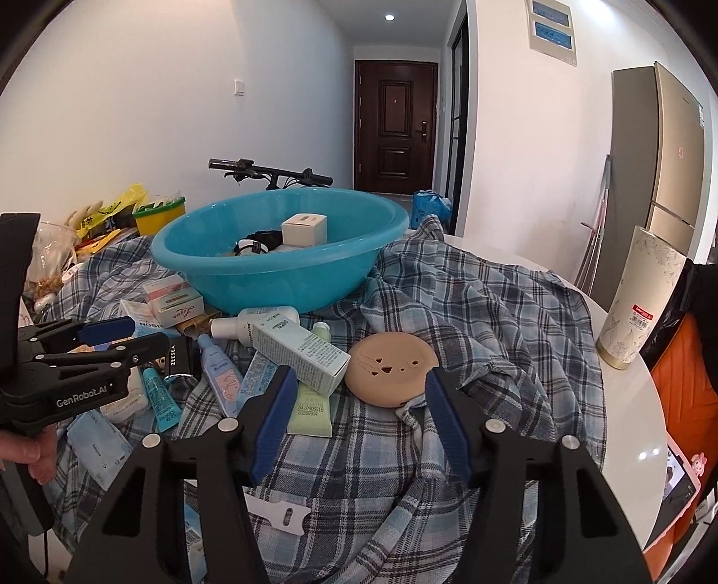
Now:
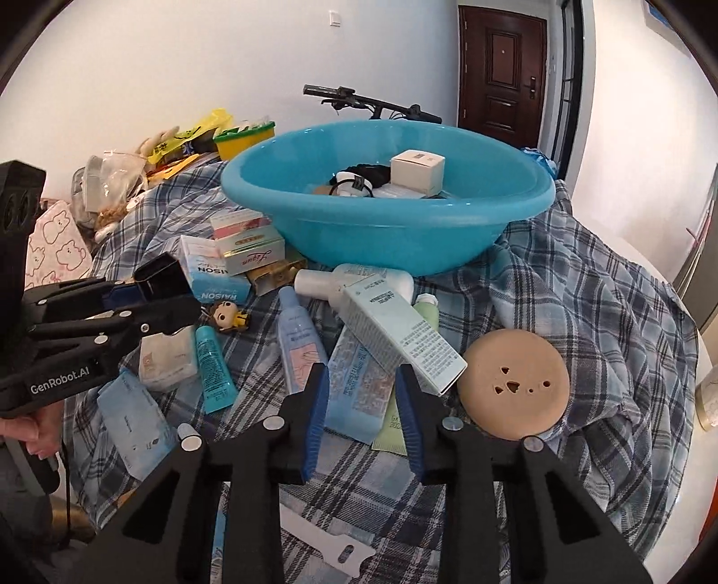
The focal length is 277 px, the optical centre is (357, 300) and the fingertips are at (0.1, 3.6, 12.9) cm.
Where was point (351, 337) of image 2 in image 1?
[257, 357]
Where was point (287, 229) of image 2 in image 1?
[203, 288]
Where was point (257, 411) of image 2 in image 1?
[199, 423]
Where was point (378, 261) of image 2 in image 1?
[275, 302]
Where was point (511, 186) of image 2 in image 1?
[374, 226]
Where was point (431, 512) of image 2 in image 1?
[344, 469]
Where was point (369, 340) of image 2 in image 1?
[276, 355]
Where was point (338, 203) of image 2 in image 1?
[241, 260]
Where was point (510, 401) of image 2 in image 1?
[385, 380]
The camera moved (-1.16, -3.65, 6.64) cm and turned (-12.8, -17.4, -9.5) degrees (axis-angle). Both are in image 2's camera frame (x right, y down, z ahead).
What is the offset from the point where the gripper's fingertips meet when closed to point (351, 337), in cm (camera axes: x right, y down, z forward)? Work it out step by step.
In image 1: (257, 357)
Lens distortion: small
Corrected for the turn = (257, 357) rotated by (12.8, 17.4, 9.5) degrees = (344, 283)
Disparity in y = 283 - 337 = -54 px
Pixels from centre = 283 - 300 = -17 px
Depth = (focal length * move down - pixels from centre * move ahead) / disparity = (277 * (-3.65) - (-17) * 6.64) / (-54) = (-1011.05 - (-112.88)) / (-54) = -898.17 / (-54) = 16.6 cm
Right of the camera = (x - centre x) * depth / focal length = (351 - 357) * 16.6 / 277 = -0.4 cm
Down from the camera = (y - centre y) * depth / focal length = (337 - 300) * 16.6 / 277 = 2.2 cm
Offset = (right, down, depth) - fingertips = (-0.4, 2.2, 16.6) - (0.1, 3.6, 12.9) = (-0.5, -1.4, 3.7) cm
If I closed now, would that point be between the fingertips? no
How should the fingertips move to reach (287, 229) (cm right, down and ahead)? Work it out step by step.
In image 1: (203, 288)
Lens distortion: too large to triangulate
Estimated depth ~ 21.8 cm
Right of the camera ~ -5.8 cm
Down from the camera ~ -5.9 cm
Offset = (right, down, depth) - fingertips = (-5.8, -5.9, 21.8) - (0.1, 3.6, 12.9) = (-5.9, -9.5, 8.9) cm
If I closed now, would that point be between the fingertips? no
